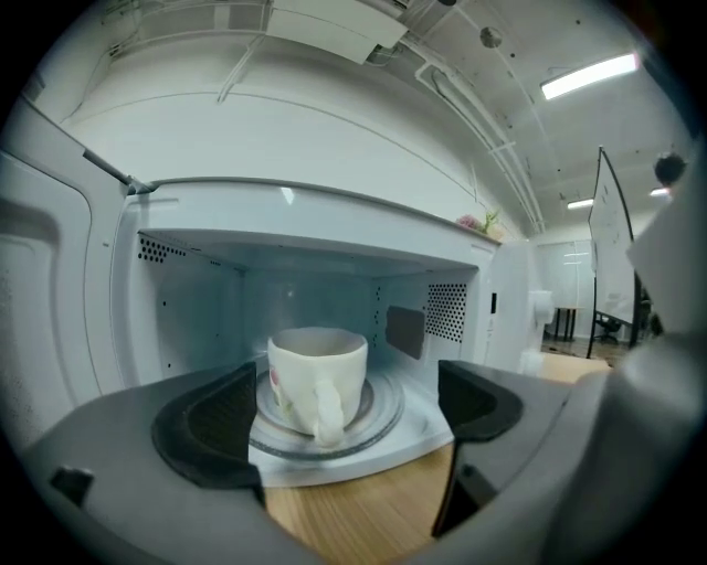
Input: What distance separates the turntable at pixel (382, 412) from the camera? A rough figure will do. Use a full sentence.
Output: In camera coordinates, the turntable at pixel (382, 412) has a depth of 7 inches.
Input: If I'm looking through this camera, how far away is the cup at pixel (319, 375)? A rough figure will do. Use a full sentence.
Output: The camera is separated from the cup at pixel (319, 375) by 5 inches.
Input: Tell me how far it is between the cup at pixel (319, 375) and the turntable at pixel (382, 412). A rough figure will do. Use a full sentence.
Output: The 3D distance between the cup at pixel (319, 375) and the turntable at pixel (382, 412) comes to 4 inches.
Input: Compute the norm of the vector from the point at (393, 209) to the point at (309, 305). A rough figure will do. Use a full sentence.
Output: In the real scene, the point at (393, 209) and the point at (309, 305) are separated by 11 inches, point to point.
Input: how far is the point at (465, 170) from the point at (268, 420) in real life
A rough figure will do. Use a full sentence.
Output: The Euclidean distance from the point at (268, 420) to the point at (465, 170) measures 107 inches.
